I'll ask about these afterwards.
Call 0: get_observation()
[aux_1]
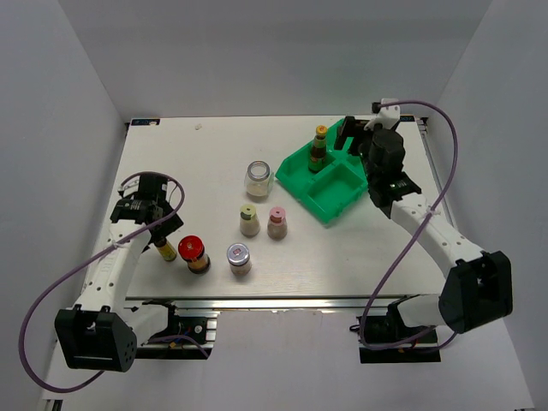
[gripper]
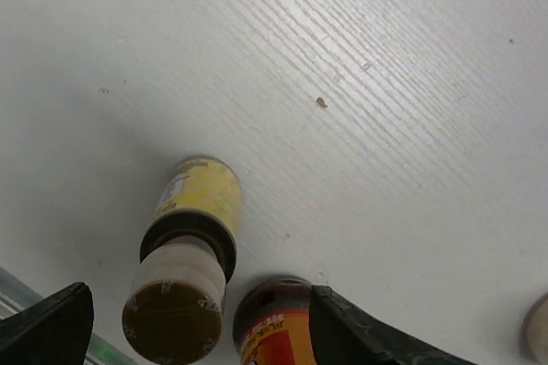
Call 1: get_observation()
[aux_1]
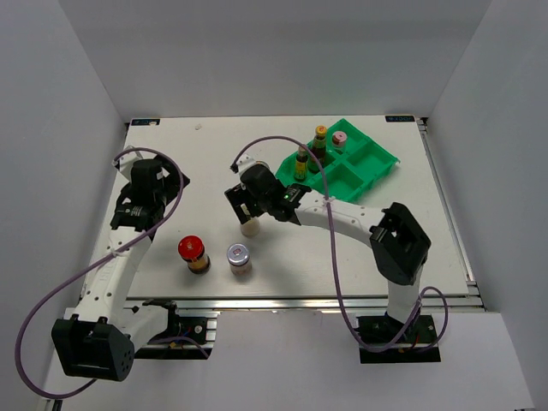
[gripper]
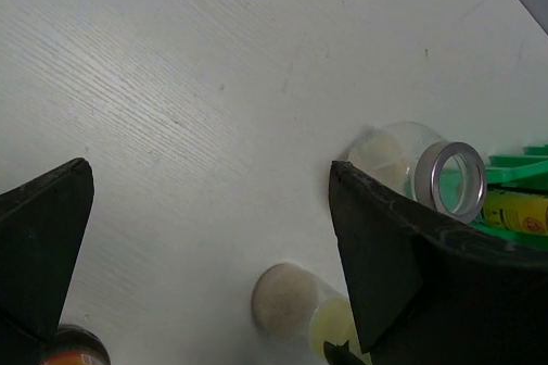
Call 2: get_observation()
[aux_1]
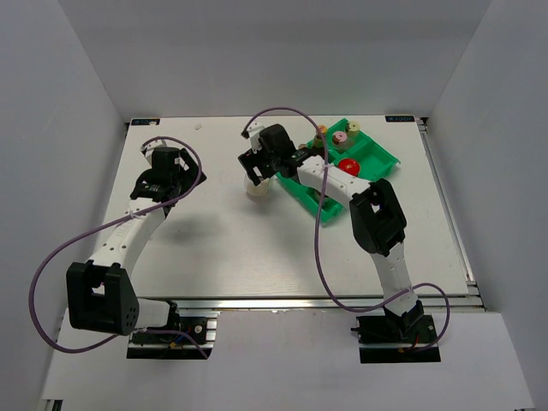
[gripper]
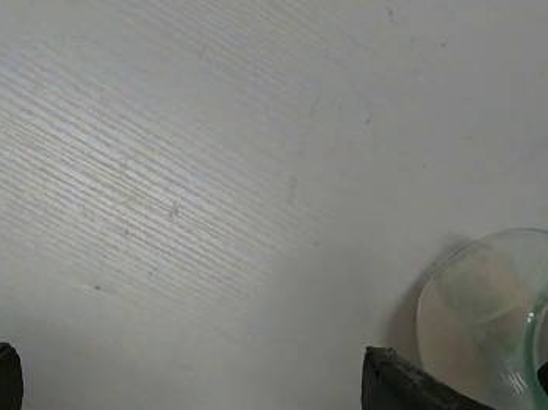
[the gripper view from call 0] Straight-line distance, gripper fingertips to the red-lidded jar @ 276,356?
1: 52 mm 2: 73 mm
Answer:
2
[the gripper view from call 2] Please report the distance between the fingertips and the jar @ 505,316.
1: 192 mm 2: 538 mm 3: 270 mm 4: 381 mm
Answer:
1
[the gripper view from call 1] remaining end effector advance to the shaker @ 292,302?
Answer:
23 mm
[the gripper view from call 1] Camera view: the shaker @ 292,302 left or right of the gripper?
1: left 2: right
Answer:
2
